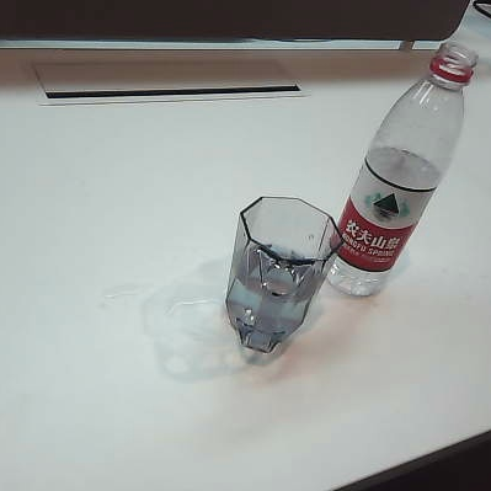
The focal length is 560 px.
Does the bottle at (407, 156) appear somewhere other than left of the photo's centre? Yes
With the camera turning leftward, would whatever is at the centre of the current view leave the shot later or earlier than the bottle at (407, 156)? Later
